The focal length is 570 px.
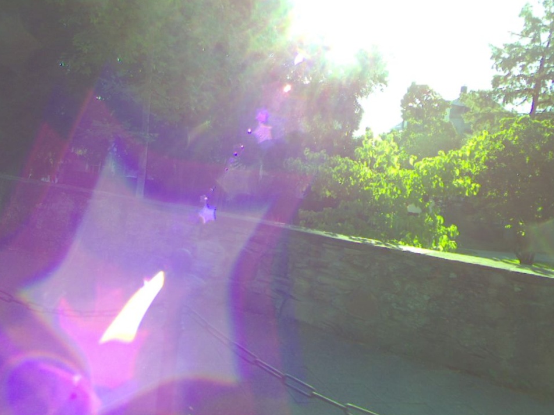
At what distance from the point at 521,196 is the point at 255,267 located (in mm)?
31072

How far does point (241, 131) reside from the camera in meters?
18.5

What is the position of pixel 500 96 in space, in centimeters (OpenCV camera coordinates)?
(2108, -1026, 5695)

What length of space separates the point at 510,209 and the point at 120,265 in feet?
99.5

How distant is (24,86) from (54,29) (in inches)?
56.5

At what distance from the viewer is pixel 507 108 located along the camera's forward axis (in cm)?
6028

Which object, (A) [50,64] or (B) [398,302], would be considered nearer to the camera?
(B) [398,302]

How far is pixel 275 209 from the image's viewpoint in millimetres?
45309

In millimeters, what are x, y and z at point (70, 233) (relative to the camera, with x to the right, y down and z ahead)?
(-2609, 324, 7017)

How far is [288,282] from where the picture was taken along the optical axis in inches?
220

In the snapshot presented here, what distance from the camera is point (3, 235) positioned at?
7.59 m

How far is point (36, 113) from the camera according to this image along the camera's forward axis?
1222 centimetres

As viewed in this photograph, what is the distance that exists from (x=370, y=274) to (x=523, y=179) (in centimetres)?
3384

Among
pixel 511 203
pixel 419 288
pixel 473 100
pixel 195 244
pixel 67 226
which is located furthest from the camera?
pixel 473 100

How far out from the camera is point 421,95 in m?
65.0

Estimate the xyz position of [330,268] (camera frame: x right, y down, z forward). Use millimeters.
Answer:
(476, 534, 5389)

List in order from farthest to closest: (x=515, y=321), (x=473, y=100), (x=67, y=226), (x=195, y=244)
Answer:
(x=473, y=100) > (x=67, y=226) > (x=195, y=244) > (x=515, y=321)

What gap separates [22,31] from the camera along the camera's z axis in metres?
11.8

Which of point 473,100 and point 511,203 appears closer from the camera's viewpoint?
point 511,203

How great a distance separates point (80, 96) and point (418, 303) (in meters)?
10.2

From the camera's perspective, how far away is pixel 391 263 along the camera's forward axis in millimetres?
5118

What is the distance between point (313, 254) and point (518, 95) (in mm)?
55515

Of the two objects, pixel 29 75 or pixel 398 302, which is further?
pixel 29 75
